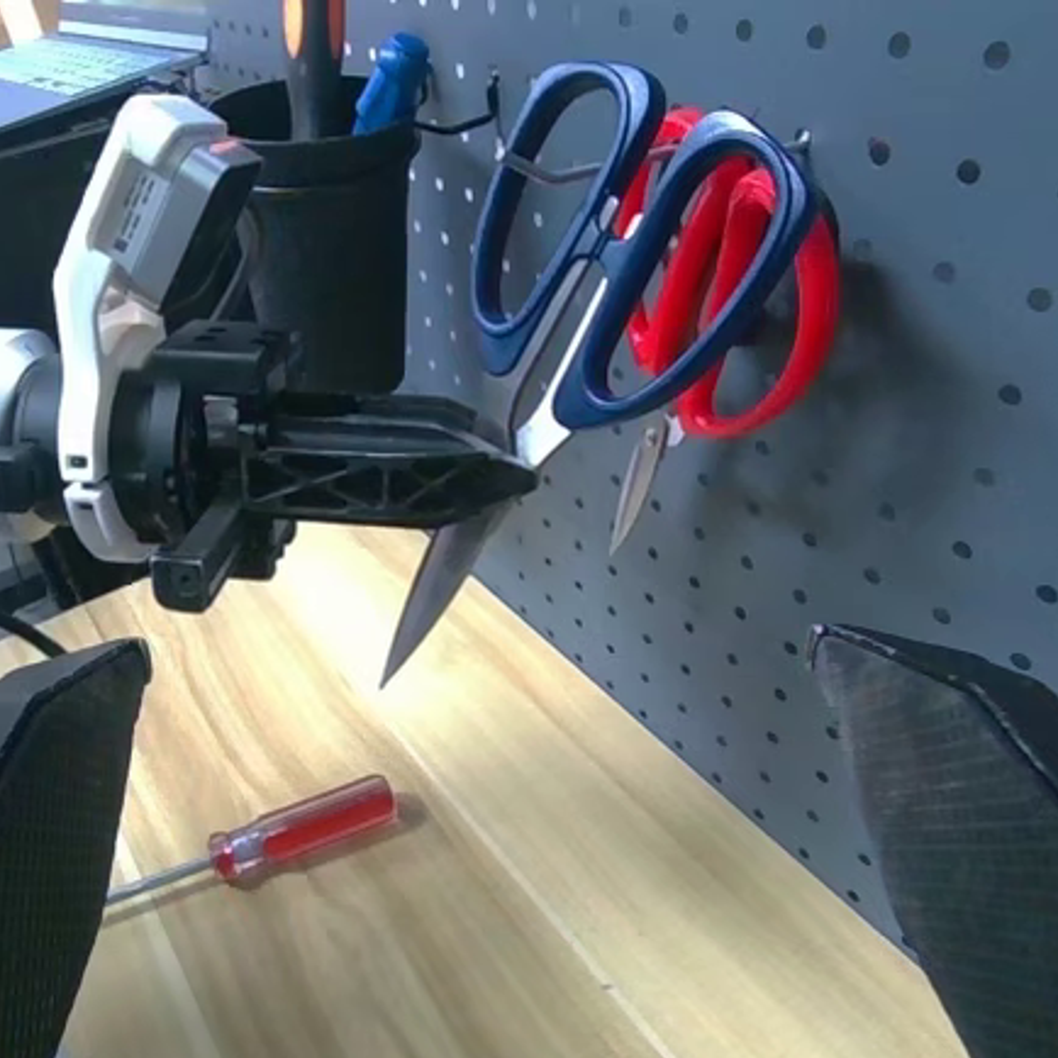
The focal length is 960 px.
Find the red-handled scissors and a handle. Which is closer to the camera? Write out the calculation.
Red-handled scissors: at (727, 220), depth ≈ 24.2 cm
Handle: at (727, 135), depth ≈ 20.7 cm
Compare the depths: 20.7 < 24.2
Closer to the camera: handle
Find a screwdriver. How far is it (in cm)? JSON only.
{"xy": [359, 805], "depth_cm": 42.4}
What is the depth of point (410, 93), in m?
0.34
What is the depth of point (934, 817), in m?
0.08
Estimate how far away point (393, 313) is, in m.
0.40
